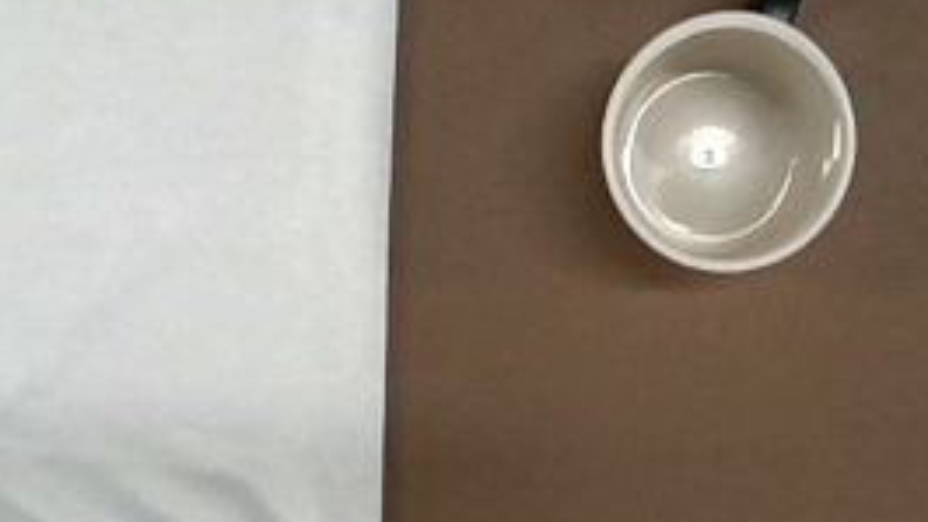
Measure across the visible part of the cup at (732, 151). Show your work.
Actual span ~ 10.3 cm
Edge pixels: (690, 20), (768, 263)
Apparent span = sqrt((768 - 690)**2 + (263 - 20)**2) = 255 px
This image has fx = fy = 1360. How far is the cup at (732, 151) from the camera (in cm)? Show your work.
Depth = focal length * actual span / apparent span = 1360 * 10.3 / 255 = 54.9 cm
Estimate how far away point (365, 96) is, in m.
0.583
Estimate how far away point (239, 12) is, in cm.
57.8
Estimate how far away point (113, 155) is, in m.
0.589
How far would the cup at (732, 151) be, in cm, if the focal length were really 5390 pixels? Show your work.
Depth = focal length * actual span / apparent span = 5390 * 10.3 / 255 = 217.7 cm
